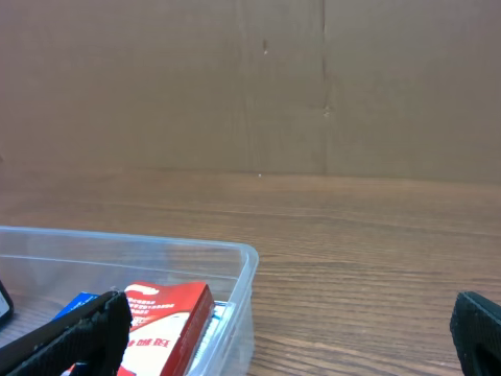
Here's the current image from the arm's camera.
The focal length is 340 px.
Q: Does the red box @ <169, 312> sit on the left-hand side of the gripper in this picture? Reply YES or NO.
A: YES.
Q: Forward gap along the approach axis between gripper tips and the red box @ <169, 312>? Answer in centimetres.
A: Roughly 11.6 centimetres.
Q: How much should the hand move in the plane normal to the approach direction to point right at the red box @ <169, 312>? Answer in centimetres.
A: Left: 8.7 centimetres / down: 11.7 centimetres.
